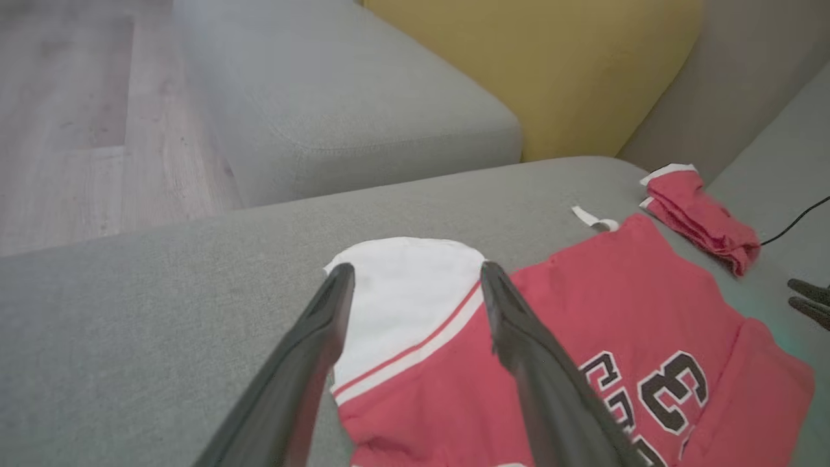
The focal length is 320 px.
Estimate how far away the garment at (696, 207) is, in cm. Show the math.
Physical span ~ 18.4 cm
Opposite edges: (649, 173), (759, 252)
Apparent span = sqrt((759 - 649)**2 + (252 - 173)**2) = 135 px
Distance from the camera = focal length * physical span / apparent span = 320 * 18.4 / 135 = 43.6 cm
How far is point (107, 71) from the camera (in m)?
1.061
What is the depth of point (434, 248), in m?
0.272
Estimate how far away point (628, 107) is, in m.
0.696
